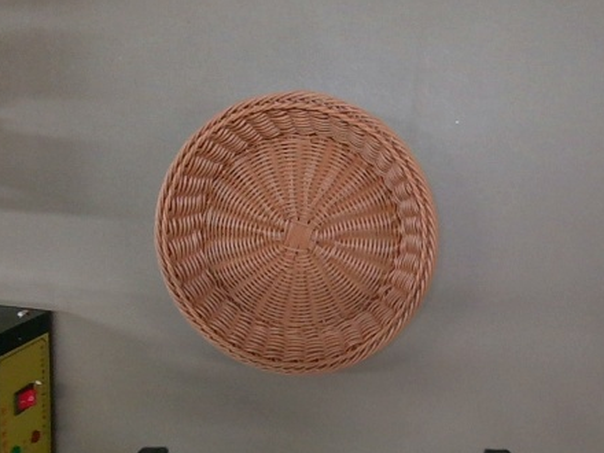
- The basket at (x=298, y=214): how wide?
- 0.288 metres
